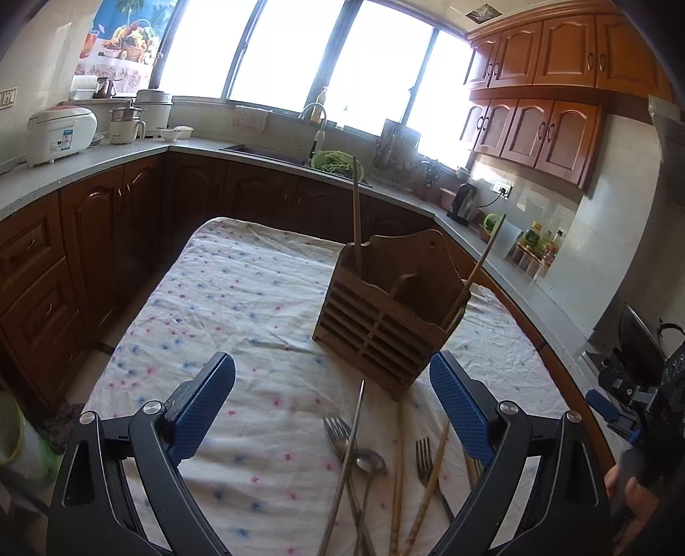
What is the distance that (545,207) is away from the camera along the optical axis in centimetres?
103.8

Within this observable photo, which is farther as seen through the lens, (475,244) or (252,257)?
(475,244)

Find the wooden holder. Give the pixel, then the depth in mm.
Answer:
(387, 312), 270 mm

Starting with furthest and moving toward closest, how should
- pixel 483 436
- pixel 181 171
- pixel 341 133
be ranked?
pixel 341 133 > pixel 181 171 > pixel 483 436

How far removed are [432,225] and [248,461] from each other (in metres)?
1.312

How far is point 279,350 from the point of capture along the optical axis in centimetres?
30.8

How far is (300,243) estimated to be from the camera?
21.58 inches

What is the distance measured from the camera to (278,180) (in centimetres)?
116.1

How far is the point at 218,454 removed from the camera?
17.8 centimetres

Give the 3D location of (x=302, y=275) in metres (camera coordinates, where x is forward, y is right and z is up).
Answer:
(0.466, -0.047, 0.009)

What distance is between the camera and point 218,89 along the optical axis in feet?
4.743

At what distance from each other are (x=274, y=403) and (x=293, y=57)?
6.783 ft

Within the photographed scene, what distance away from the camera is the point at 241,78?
1.435 m

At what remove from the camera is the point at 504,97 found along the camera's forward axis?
1021mm

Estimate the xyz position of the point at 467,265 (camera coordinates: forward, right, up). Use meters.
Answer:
(0.942, 0.543, 0.059)

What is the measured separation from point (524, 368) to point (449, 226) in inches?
32.97

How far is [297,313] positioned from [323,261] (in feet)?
0.597

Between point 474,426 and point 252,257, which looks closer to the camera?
point 474,426
